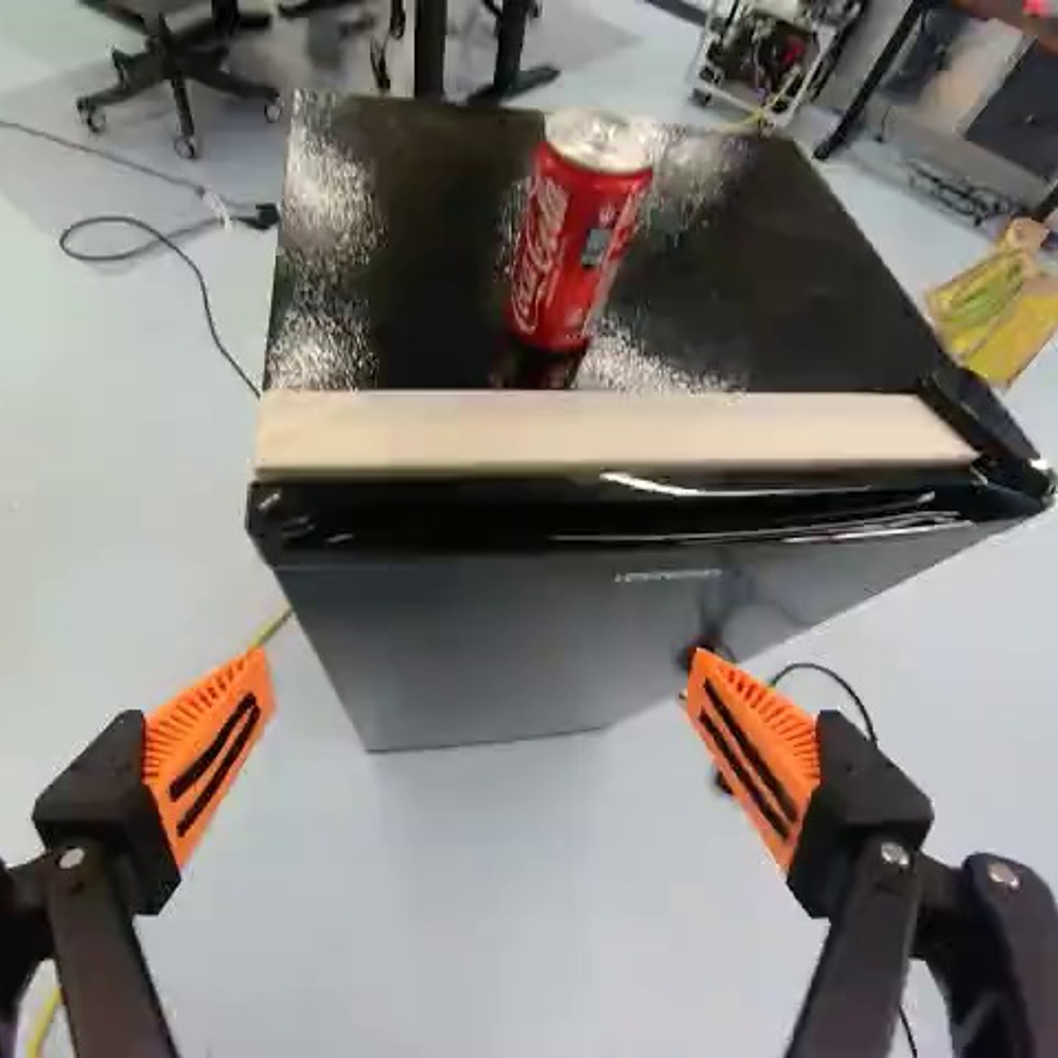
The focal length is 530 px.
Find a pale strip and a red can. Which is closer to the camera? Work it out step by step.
Pale strip: at (613, 430), depth ≈ 31.5 cm
Red can: at (569, 247), depth ≈ 27.8 cm
Depths: 27.8 < 31.5
Answer: red can
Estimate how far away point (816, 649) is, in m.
1.166
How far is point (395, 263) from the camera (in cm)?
36.2
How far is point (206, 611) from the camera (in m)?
1.001
